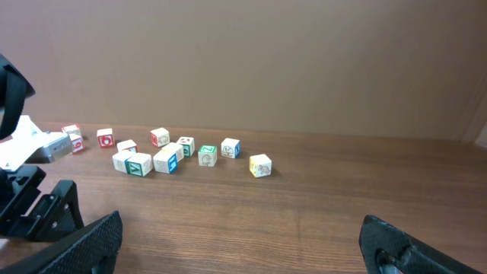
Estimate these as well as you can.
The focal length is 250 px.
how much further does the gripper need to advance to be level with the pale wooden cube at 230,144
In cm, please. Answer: 38.0
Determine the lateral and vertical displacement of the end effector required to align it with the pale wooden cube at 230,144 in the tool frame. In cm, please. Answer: 2.3 to the left; 15.2 down
